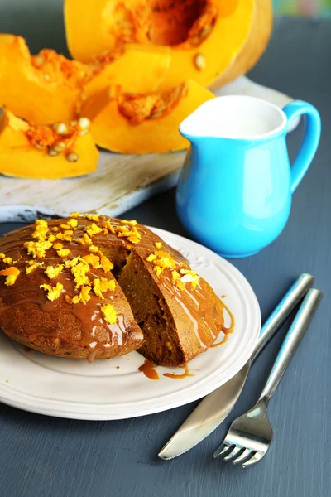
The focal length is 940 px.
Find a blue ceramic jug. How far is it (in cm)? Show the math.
Position in the image: (241, 171)
Endpoints: (213, 249), (266, 102)
Span in the image = √((266 − 213)² + (249 − 102)²) = 156 px
Real span ≈ 12.0 cm
Depth = focal length × real span / span in the image = 940 × 12.0 / 156 = 72.3 cm
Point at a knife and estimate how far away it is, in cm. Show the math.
Position in the image: (234, 385)
Endpoints: (171, 458), (312, 276)
Span in the image = √((312 − 171)² + (458 − 276)²) = 230 px
Real span ≈ 14.8 cm
Depth = focal length × real span / span in the image = 940 × 14.8 / 230 = 60.5 cm
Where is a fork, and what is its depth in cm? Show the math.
Position in the image: (256, 419)
Endpoints: (234, 462), (317, 290)
Span in the image = √((317 − 234)² + (462 − 290)²) = 191 px
Real span ≈ 12.2 cm
Depth = focal length × real span / span in the image = 940 × 12.2 / 191 = 60.0 cm
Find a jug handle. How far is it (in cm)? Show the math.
Position in the image: (307, 138)
Endpoints: (295, 190), (305, 102)
Span in the image = √((305 − 295)² + (190 − 102)²) = 89 px
Real span ≈ 7.3 cm
Depth = focal length × real span / span in the image = 940 × 7.3 / 89 = 77.1 cm
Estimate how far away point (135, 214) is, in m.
0.807
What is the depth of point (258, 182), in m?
0.707
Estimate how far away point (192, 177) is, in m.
0.725
